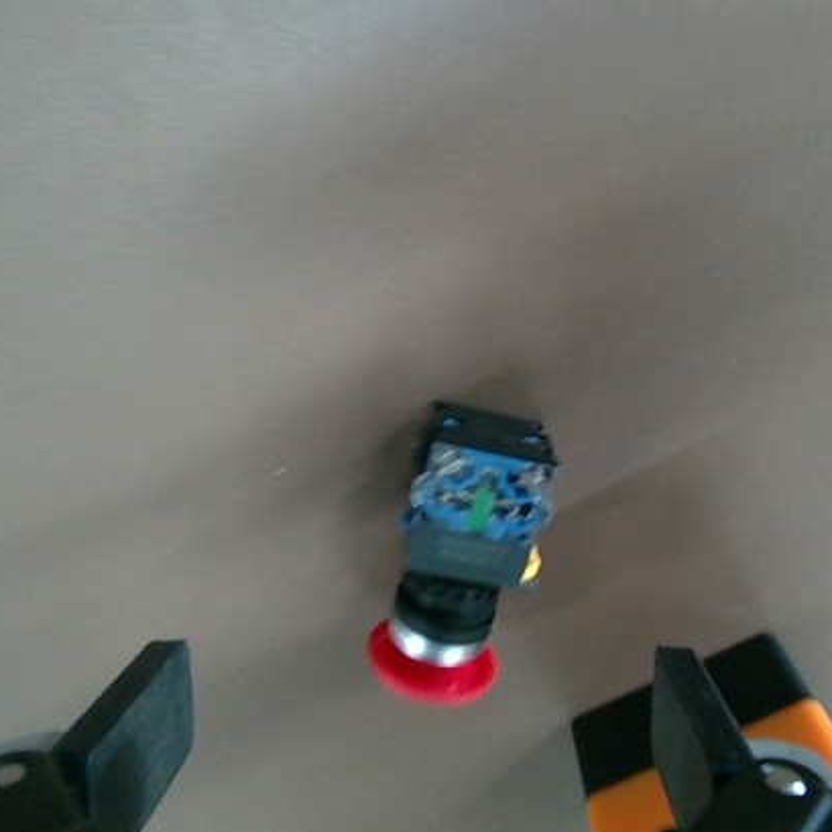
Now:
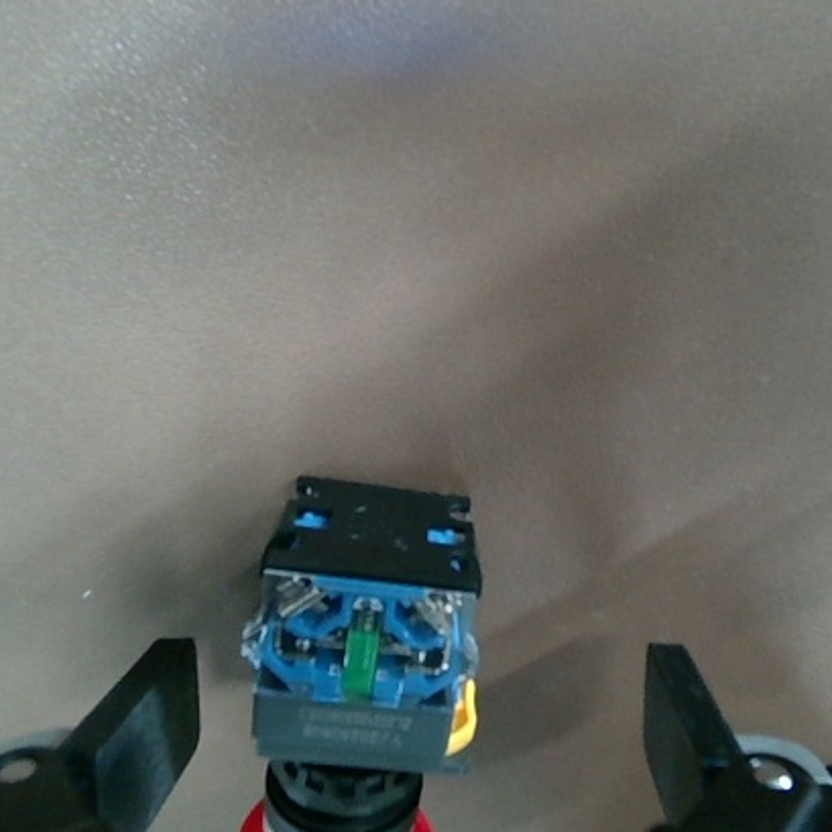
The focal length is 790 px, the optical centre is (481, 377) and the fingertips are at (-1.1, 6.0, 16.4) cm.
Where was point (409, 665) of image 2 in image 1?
[509, 514]
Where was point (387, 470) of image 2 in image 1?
[490, 403]
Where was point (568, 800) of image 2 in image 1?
[578, 647]
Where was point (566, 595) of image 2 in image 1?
[595, 494]
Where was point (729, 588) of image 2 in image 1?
[698, 499]
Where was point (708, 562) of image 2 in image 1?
[688, 479]
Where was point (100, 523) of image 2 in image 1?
[297, 421]
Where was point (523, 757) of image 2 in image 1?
[550, 614]
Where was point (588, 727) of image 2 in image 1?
[599, 592]
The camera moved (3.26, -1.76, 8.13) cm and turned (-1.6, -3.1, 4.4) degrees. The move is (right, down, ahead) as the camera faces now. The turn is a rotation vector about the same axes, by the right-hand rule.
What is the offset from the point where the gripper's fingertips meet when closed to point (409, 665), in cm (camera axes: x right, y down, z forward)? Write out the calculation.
Match in image 1: (509, 514)
Lens distortion: small
With the camera's turn undone = (509, 514) rotated by (1.6, 3.1, -4.4) degrees = (561, 488)
Shift in y = 488 − 665 = -177 px
Pixels from centre = 488 − 377 = 111 px
Depth = (focal length × move down − pixels from centre × move ahead) / shift = (790 × (-1.76) − 111 × 8.13) / (-177) = (-1390.4 − 902.43) / (-177) = -2292.83 / (-177) = 13.0 cm
Right of the camera = (x − centre x) × depth / focal length = (409 − 481) × 13.0 / 790 = -1.2 cm
Down from the camera = (y − centre y) × depth / focal length = (665 − 377) × 13.0 / 790 = 4.7 cm
From the fingertips = (right, down, depth) − fingertips = (-1.2, 4.7, 13.0) − (-1.1, 6.0, 16.4) = (-0.1, -1.3, -3.4) cm
Is that point where the fingertips would close? maybe
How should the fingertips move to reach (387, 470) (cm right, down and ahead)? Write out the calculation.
Match in image 1: (490, 403)
Lens distortion: small
With the camera's turn undone = (490, 403) rotated by (1.6, 3.1, -4.4) degrees = (534, 379)
Shift in x = 534 − 387 = 147 px
Pixels from centre = 534 − 481 = 53 px
Depth = (focal length × move right − pixels from centre × move ahead) / shift = (790 × 3.26 − 53 × 8.13) / 147 = (2575.4 − 430.89) / 147 = 2144.51 / 147 = 14.6 cm
Right of the camera = (x − centre x) × depth / focal length = (387 − 481) × 14.6 / 790 = -1.7 cm
Down from the camera = (y − centre y) × depth / focal length = (470 − 377) × 14.6 / 790 = 1.7 cm
From the fingertips = (right, down, depth) − fingertips = (-1.7, 1.7, 14.6) − (-1.1, 6.0, 16.4) = (-0.6, -4.3, -1.8) cm
Is that point where the fingertips would close? no
